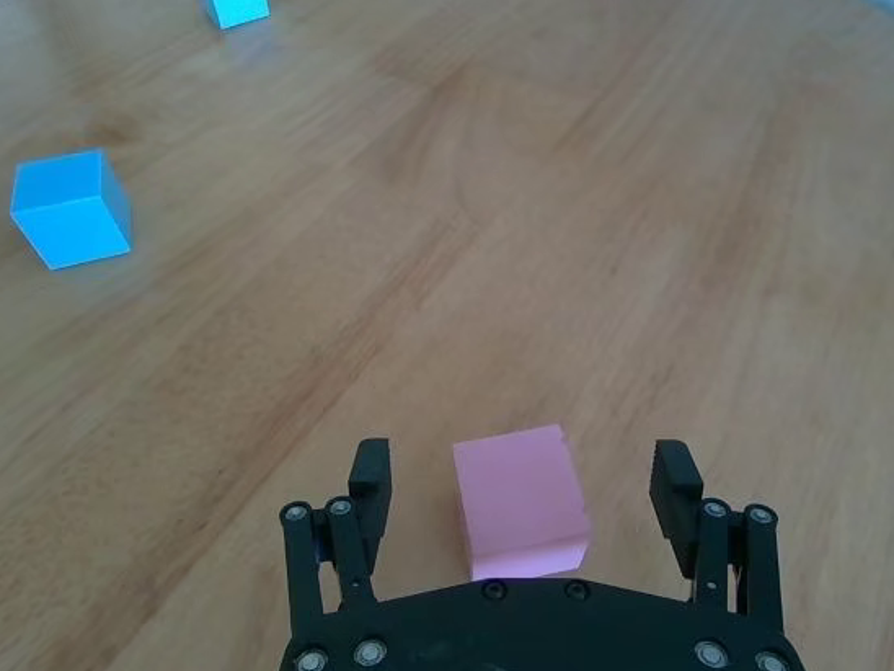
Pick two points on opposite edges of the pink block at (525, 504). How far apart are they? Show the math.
Physical span ≈ 3.0 cm
Edge pixels: (464, 516), (581, 494)
Span in pixels = √((581 - 464)² + (516 - 494)²) = 119 px
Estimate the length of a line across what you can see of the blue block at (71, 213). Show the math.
Physical span ≈ 4.1 cm
Edge pixels: (58, 156), (82, 262)
Span in pixels = √((82 - 58)² + (262 - 156)²) = 109 px
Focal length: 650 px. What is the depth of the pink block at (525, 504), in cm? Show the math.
Depth = focal length × physical span / span in pixels = 650 × 3.0 / 119 = 16.4 cm
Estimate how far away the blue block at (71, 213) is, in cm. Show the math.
Depth = focal length × physical span / span in pixels = 650 × 4.1 / 109 = 24.4 cm
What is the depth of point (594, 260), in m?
0.257
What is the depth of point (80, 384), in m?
0.217
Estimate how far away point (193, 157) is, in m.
0.296
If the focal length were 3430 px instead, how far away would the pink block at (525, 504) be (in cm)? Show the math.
Depth = focal length × physical span / span in pixels = 3430 × 3.0 / 119 = 86.5 cm
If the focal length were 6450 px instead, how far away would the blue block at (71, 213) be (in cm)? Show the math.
Depth = focal length × physical span / span in pixels = 6450 × 4.1 / 109 = 242.6 cm
